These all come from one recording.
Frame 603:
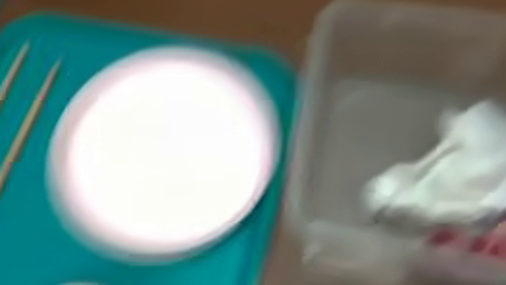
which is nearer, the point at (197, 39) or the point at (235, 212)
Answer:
The point at (235, 212), by the look of it.
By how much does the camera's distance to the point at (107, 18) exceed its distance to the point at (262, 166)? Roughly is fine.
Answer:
11 cm farther.
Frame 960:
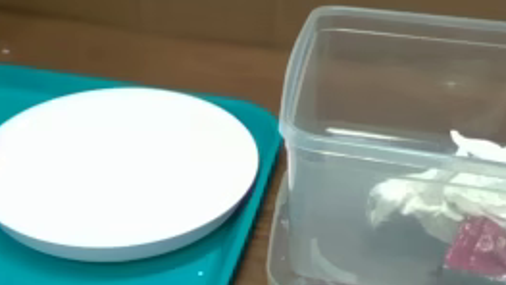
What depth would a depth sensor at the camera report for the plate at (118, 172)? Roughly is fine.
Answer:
Estimated at 43 cm.
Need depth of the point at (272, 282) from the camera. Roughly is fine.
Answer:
Maybe 35 cm.
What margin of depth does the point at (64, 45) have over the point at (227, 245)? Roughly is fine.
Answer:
Around 26 cm, I think.
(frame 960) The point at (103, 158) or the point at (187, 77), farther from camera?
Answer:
It would be the point at (187, 77).
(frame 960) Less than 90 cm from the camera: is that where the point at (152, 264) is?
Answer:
yes
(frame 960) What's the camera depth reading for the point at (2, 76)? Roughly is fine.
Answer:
Close to 54 cm.
